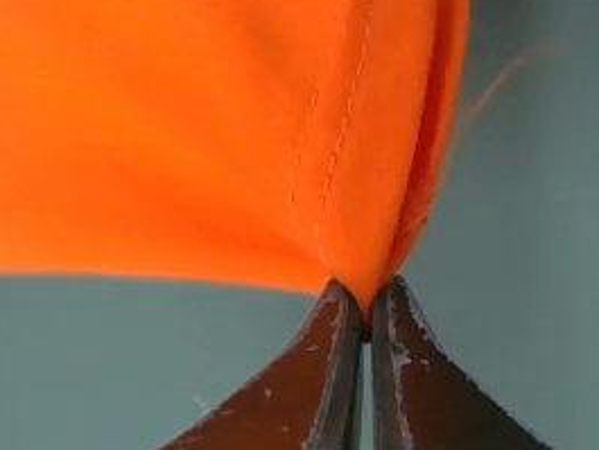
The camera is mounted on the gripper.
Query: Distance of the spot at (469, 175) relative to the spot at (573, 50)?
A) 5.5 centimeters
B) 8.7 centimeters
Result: A
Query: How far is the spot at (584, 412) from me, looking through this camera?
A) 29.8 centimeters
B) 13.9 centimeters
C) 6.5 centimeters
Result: A
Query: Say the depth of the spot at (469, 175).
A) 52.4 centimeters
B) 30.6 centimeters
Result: B
